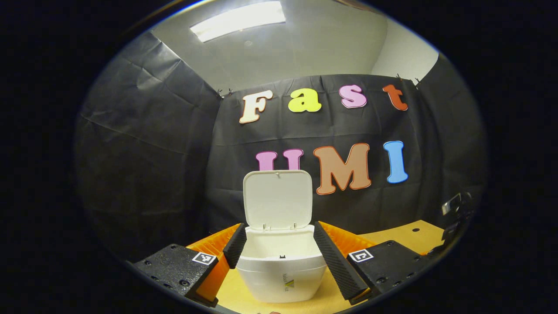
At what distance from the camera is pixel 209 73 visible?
66.49 inches

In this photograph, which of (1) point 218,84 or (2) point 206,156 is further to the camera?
(1) point 218,84

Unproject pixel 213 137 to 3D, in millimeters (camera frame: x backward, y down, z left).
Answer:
(-986, -187, 511)

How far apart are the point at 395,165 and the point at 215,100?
139.9 centimetres

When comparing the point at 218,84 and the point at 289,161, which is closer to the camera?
the point at 289,161

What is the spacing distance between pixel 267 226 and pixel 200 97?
3.251 feet

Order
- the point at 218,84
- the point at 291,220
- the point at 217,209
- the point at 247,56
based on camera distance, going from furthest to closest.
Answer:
the point at 218,84
the point at 247,56
the point at 217,209
the point at 291,220

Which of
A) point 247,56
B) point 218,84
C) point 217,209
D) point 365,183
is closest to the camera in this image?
point 365,183

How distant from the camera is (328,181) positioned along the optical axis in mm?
701

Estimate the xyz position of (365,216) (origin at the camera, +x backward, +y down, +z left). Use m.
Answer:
(-0.612, 0.376, -0.504)

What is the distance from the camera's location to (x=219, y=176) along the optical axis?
0.91 meters

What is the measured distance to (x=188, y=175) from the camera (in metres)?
0.71

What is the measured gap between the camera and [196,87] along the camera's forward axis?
715 mm

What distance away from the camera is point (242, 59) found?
4.877ft

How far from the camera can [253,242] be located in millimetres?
319

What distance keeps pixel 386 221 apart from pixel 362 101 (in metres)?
0.87

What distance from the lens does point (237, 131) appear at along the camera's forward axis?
0.93 metres

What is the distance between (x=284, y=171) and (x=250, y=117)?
0.72m

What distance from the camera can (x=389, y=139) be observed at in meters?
0.61

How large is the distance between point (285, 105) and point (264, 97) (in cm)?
20.5

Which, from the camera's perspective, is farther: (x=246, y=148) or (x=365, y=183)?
(x=246, y=148)

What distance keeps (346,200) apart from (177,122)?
1070mm

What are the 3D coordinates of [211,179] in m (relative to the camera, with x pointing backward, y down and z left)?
(-0.907, 0.169, 0.485)
